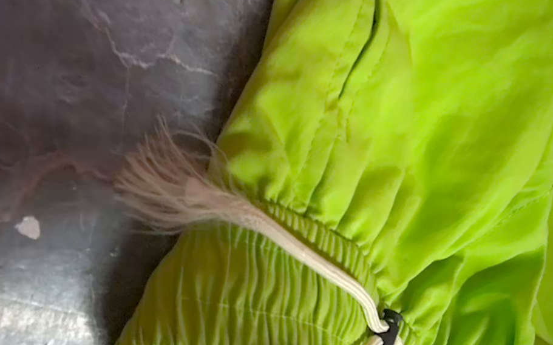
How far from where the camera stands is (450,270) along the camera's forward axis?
0.787ft

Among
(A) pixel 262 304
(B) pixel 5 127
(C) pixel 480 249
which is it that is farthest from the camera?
(C) pixel 480 249

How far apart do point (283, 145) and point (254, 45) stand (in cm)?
3.4

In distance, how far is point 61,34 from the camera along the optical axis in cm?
9.8

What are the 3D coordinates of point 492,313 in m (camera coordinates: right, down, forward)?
(0.120, 0.078, 0.270)

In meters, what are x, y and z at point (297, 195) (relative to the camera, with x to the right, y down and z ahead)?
(0.006, 0.008, 0.147)

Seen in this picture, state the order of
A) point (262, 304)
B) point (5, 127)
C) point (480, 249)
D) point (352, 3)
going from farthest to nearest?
point (480, 249), point (352, 3), point (262, 304), point (5, 127)

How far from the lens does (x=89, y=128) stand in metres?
0.107

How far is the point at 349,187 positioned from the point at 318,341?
5.4cm

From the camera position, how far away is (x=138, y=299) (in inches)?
5.10

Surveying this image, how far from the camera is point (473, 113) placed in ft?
0.724

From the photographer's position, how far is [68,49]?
0.327ft

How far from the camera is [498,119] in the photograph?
22.1 cm

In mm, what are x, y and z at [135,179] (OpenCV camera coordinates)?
(-44, 2, 121)

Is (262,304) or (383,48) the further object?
(383,48)

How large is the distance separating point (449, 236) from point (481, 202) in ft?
0.065

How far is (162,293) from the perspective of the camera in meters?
0.117

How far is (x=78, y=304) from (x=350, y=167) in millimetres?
105

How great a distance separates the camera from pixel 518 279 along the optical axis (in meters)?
0.272

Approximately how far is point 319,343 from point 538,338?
0.237 meters

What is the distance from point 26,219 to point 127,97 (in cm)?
4.3

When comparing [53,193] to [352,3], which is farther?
[352,3]
